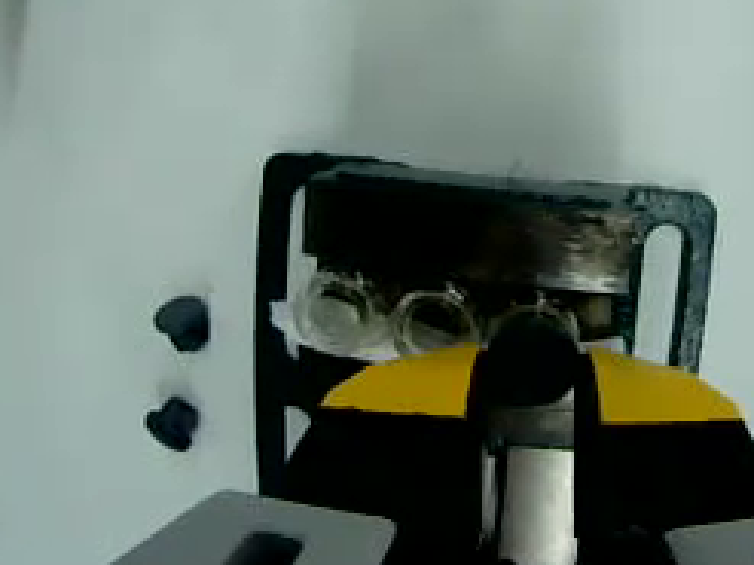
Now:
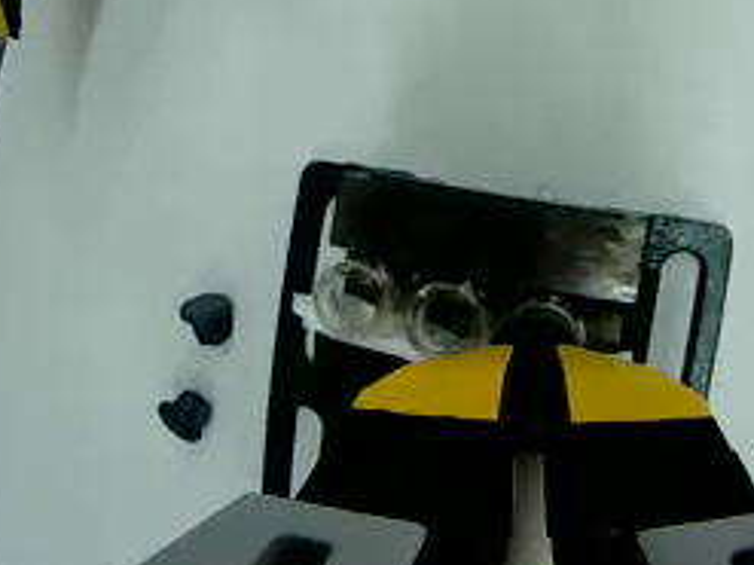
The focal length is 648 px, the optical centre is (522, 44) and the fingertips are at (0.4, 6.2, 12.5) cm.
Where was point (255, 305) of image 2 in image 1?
[230, 308]
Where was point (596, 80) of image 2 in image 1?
[559, 44]
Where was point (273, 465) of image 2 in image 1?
[267, 471]
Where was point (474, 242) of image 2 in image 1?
[444, 244]
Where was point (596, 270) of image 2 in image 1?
[583, 263]
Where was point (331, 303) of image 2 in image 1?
[312, 317]
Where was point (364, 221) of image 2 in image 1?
[335, 222]
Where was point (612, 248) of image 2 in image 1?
[598, 241]
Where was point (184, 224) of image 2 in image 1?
[143, 220]
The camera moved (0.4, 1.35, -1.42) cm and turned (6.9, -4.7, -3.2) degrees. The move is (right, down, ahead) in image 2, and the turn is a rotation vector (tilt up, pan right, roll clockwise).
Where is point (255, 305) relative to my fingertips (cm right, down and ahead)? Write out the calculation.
In image 1: (230, 308)
Lens distortion: significant, but it mostly cancels in the depth
Corrected for the turn = (230, 308) rotated by (-6.9, 4.7, 3.2) degrees = (261, 377)
Shift in y = 377 − 305 = 72 px
Pixels from centre = 377 − 44 = 333 px
Depth = (focal length × move down − pixels from centre × move ahead) / shift = (648 × 1.35 − 333 × (-1.42)) / 72 = (874.8 − (-472.86)) / 72 = 1347.66 / 72 = 18.7 cm
Right of the camera ≈ -8.8 cm
Down from the camera ≈ 8.6 cm
Offset = (right, down, depth) − fingertips = (-8.8, 8.6, 18.7) − (0.4, 6.2, 12.5) = (-9.2, 2.4, 6.2) cm
Between the fingers? no
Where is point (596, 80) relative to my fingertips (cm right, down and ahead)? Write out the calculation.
In image 1: (559, 44)
Lens distortion: small
Corrected for the turn = (559, 44) rotated by (-6.9, 4.7, 3.2) degrees = (611, 126)
Shift in y = 126 − 80 = 46 px
Pixels from centre = 126 − 44 = 82 px
Depth = (focal length × move down − pixels from centre × move ahead) / shift = (648 × 1.35 − 82 × (-1.42)) / 46 = (874.8 − (-116.44)) / 46 = 991.24 / 46 = 21.5 cm
Right of the camera = (x − centre x) × depth / focal length = (596 − 522) × 21.5 / 648 = 2.5 cm
Down from the camera = (y − centre y) × depth / focal length = (80 − 44) × 21.5 / 648 = 1.2 cm
Offset = (right, down, depth) − fingertips = (2.5, 1.2, 21.5) − (0.4, 6.2, 12.5) = (2.1, -5.0, 9.0) cm
Between the fingers? no
